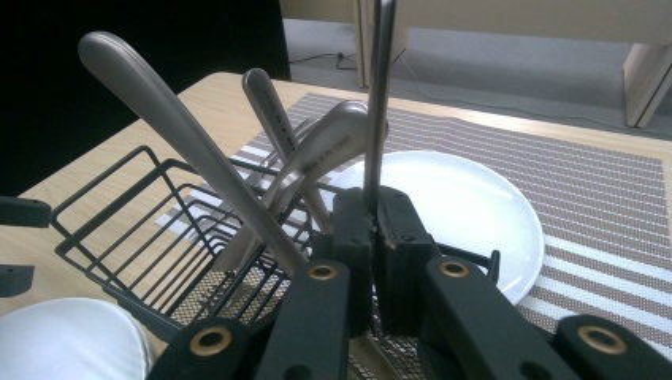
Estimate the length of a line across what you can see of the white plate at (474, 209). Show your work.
True span ≈ 17.3 cm
Opposite edges: (401, 153), (541, 267)
Span in pixels = √((541 − 401)² + (267 − 153)²) = 181 px
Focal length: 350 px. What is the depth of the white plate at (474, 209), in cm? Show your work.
Distance = focal length × true span ÷ span in pixels = 350 × 17.3 ÷ 181 = 33.5 cm
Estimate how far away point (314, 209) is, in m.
0.162
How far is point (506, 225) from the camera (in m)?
0.305
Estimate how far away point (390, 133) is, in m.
0.440
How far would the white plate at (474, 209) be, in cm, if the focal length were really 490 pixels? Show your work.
Distance = focal length × true span ÷ span in pixels = 490 × 17.3 ÷ 181 = 46.8 cm
